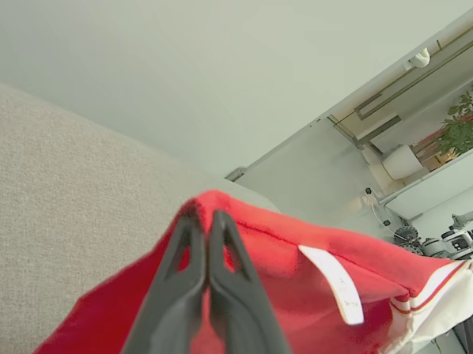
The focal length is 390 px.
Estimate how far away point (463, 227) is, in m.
3.207
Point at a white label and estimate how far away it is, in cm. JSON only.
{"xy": [345, 291], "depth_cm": 11.3}
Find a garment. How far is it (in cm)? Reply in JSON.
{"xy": [415, 290], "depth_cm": 11.9}
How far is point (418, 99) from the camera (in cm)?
425.9
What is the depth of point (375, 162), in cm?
463.7
